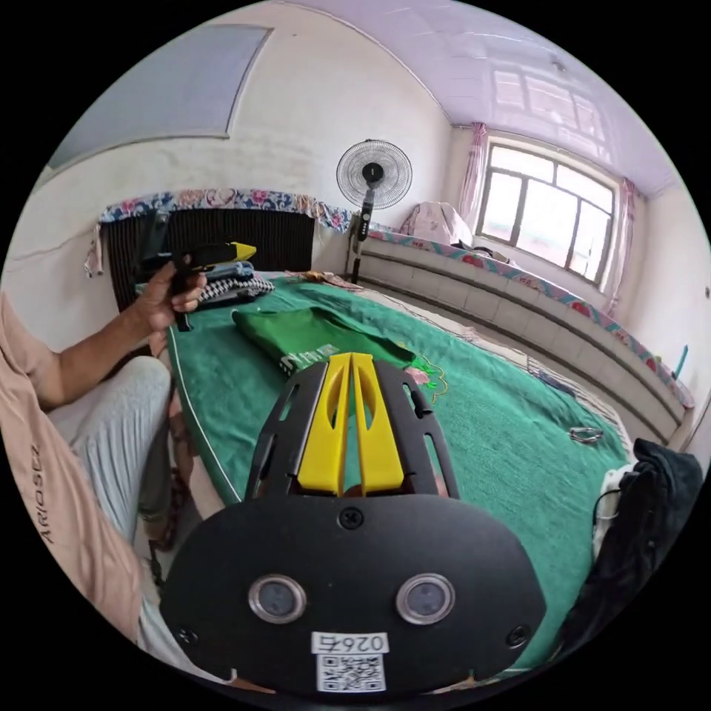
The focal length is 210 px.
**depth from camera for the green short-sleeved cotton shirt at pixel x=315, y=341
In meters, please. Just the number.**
0.524

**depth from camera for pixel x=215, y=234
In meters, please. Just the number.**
0.873

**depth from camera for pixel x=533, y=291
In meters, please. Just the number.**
1.031

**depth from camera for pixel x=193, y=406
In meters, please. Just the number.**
0.297

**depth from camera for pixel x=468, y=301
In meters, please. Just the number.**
1.357

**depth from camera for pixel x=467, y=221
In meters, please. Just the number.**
2.420

